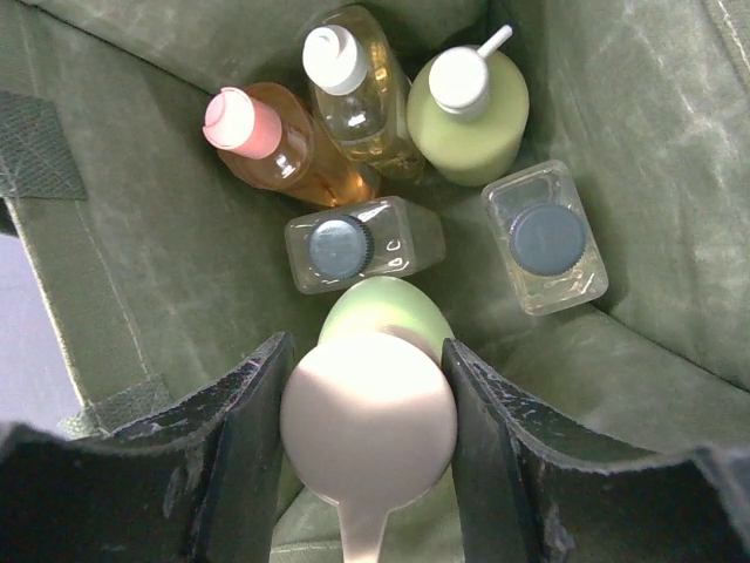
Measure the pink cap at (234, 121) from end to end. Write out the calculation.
Physical span: about 4.0 cm
Edge pixels: (207, 106), (276, 146)
Apparent span = sqrt((276 - 207)^2 + (146 - 106)^2) = 80 px
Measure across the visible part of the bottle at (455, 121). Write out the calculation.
Physical span: about 7.3 cm
Edge pixels: (414, 139), (527, 91)
Apparent span = sqrt((527 - 414)^2 + (139 - 91)^2) = 123 px
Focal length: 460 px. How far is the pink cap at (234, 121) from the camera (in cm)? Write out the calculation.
Depth = focal length * physical span / apparent span = 460 * 4.0 / 80 = 23.0 cm
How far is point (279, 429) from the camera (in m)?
0.112
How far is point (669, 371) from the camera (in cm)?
17.4
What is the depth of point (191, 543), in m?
0.066
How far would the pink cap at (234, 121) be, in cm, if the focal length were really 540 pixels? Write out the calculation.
Depth = focal length * physical span / apparent span = 540 * 4.0 / 80 = 27.0 cm
